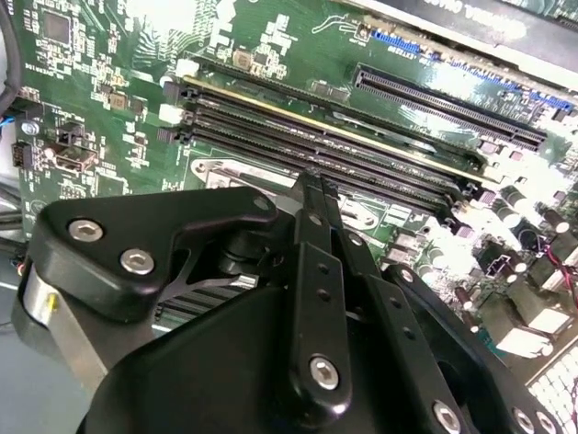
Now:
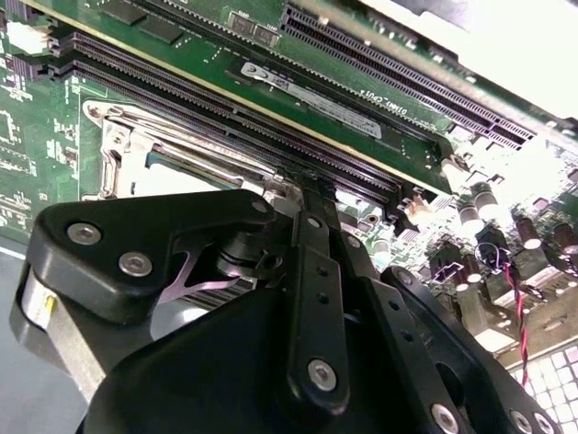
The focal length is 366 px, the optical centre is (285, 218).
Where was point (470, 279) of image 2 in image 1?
[517, 269]
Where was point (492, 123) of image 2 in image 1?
[513, 133]
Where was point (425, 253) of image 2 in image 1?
[473, 255]
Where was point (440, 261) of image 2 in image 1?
[488, 259]
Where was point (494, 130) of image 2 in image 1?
[515, 138]
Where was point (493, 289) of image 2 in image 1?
[537, 276]
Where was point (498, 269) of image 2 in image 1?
[541, 252]
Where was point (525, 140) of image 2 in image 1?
[539, 142]
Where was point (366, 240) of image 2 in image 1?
[422, 250]
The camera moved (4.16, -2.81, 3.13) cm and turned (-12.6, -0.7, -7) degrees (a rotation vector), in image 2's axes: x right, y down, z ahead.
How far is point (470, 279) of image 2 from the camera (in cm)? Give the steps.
Same point in image 1: (517, 269)
Lens distortion: small
With the camera's turn undone = (517, 269) rotated by (12.6, 0.7, 7) degrees = (517, 216)
Shift in y = 216 - 279 = -63 px
Pixels from centre = 216 - 218 = -2 px
Depth = (focal length * move down - pixels from centre * move ahead) / shift = (366 * (-2.81) - (-2) * 3.13) / (-63) = (-1028.46 - (-6.26)) / (-63) = -1022.2 / (-63) = 16.2 cm
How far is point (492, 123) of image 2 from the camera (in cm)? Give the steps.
Same point in image 1: (513, 133)
Lens distortion: small
With the camera's turn undone = (513, 133) rotated by (12.6, 0.7, 7) degrees = (550, 73)
Shift in x = 550 - 492 = 58 px
Pixels from centre = 550 - 285 = 265 px
Depth = (focal length * move right - pixels from centre * move ahead) / shift = (366 * 4.16 - 265 * 3.13) / 58 = (1522.56 - 829.45) / 58 = 693.11 / 58 = 12.0 cm
